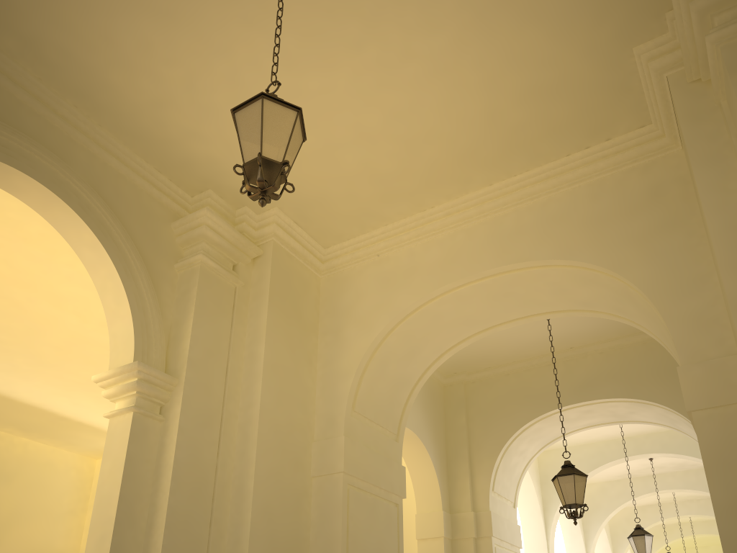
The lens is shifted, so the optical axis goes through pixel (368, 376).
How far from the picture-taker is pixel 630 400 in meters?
10.3

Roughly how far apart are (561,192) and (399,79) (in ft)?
7.27

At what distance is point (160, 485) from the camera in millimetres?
6021

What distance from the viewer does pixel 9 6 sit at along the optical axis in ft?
17.3

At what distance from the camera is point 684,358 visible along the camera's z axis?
5601 mm

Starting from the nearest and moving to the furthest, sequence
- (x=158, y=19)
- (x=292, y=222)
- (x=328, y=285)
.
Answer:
(x=158, y=19) → (x=292, y=222) → (x=328, y=285)

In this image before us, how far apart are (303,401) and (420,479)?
4.23 meters

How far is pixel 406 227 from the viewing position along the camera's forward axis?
7770 mm

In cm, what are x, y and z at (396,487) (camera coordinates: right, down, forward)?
(36, 142, 807)

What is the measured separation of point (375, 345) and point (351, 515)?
2.04 metres

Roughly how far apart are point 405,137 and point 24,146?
3628 mm

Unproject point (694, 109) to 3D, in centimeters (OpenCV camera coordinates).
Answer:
(274, -225, 531)

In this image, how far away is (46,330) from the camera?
10.6 m

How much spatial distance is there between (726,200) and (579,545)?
15.3 m

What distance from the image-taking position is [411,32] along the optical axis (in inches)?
216

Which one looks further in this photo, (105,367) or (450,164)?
(105,367)

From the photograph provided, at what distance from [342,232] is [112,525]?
442 centimetres

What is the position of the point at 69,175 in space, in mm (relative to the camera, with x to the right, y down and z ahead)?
(-2879, -1942, 6069)

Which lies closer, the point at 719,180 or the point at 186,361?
the point at 719,180

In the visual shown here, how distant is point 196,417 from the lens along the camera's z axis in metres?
6.43

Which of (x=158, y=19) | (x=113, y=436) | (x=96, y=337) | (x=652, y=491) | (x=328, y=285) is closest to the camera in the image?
(x=158, y=19)

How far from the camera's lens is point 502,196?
7.22 metres

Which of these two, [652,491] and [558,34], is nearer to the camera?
[558,34]
